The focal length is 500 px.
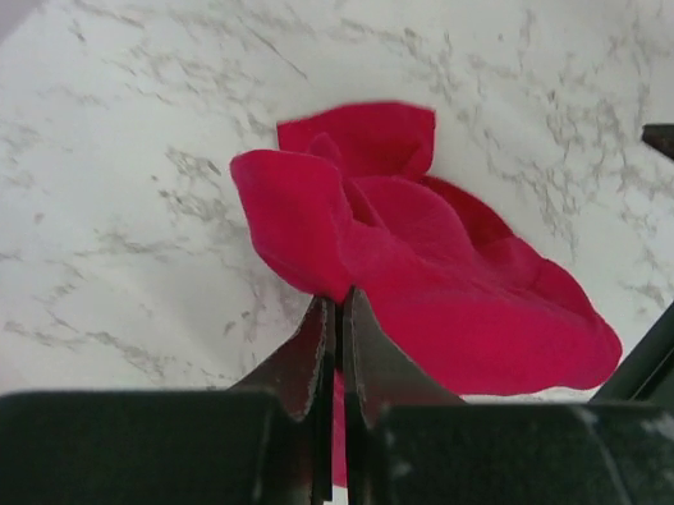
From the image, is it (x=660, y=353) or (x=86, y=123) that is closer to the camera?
(x=660, y=353)

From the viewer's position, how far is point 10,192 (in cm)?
52.0

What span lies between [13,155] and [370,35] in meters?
0.40

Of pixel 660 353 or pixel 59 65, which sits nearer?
pixel 660 353

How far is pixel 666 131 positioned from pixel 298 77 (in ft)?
1.19

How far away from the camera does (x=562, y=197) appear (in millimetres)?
504

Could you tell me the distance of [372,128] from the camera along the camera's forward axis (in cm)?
50.2

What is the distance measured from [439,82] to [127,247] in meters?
0.36

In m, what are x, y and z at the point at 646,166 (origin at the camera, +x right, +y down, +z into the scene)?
(0.320, -0.088, 0.504)

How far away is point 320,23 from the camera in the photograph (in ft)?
1.72

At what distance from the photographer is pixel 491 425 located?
3.2 cm

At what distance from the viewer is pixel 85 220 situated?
515mm

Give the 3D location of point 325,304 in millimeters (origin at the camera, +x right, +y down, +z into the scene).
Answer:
(-3, 13, 126)

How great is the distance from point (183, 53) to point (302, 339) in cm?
50.7

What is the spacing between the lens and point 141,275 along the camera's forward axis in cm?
50.9

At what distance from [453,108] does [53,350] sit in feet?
1.56

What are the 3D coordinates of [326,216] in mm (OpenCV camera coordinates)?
(-3, -12, 167)

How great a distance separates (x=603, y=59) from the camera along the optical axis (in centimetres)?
51.4

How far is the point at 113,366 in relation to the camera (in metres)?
0.50

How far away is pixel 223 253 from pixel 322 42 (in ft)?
0.81
